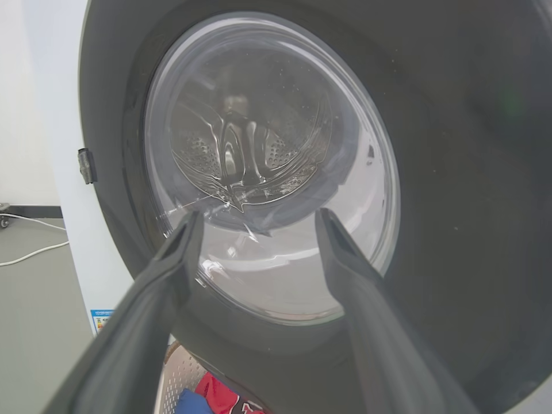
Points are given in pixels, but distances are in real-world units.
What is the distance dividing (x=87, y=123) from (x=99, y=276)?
0.937ft

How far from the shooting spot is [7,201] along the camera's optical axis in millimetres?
969

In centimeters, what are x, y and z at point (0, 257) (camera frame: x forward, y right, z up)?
(82.3, -84.6, -15.8)

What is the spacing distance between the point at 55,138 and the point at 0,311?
1.957ft

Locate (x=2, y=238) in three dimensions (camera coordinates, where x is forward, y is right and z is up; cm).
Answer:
(90.1, -92.0, -10.6)

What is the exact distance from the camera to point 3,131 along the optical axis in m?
0.857

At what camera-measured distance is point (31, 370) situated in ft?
1.827

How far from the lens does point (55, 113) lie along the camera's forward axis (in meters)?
0.360

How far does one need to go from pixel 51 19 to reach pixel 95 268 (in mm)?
380

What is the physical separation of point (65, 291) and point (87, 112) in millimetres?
635

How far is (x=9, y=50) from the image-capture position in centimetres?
75.5

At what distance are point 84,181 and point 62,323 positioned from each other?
469mm

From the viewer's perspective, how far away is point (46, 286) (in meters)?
0.752

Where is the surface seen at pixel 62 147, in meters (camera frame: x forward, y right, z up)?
(0.381, -0.299, 0.083)

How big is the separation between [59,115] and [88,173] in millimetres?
86

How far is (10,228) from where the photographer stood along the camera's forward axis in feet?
3.127

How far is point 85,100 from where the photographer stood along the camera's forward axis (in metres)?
0.327

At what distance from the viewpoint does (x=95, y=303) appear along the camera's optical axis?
52.5 cm
